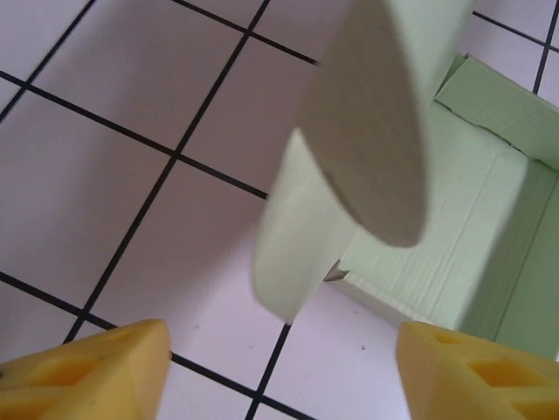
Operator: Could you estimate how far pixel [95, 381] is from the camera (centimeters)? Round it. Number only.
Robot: 6
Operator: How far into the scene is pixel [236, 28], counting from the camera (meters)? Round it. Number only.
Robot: 0.23
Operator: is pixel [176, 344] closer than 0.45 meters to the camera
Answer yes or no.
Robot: Yes.
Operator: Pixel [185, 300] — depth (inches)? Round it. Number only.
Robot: 7
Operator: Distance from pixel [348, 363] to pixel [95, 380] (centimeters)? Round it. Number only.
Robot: 15
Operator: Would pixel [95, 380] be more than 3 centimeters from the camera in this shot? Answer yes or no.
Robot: Yes.
